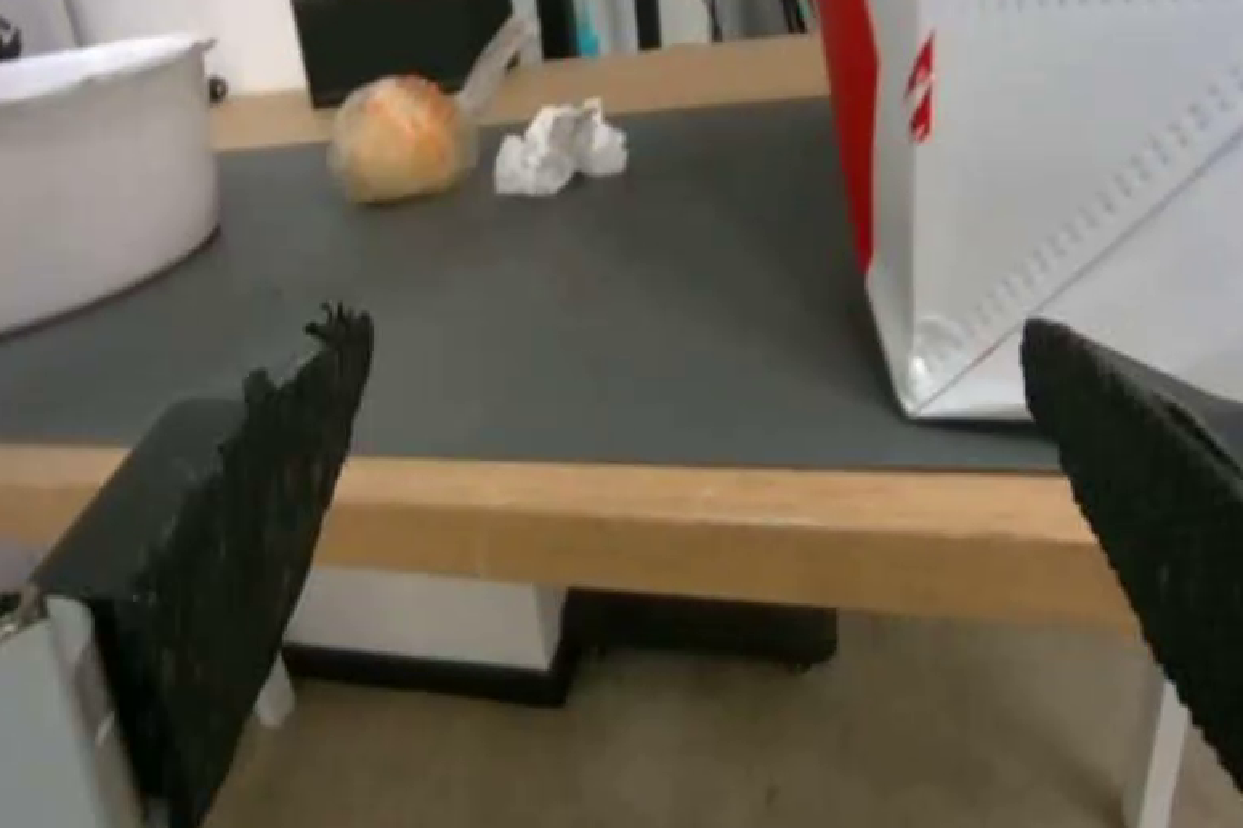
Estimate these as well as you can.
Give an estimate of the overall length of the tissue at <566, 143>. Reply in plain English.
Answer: Roughly 84 mm at its longest.
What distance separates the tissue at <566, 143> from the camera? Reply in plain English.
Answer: Depth: 492 mm.
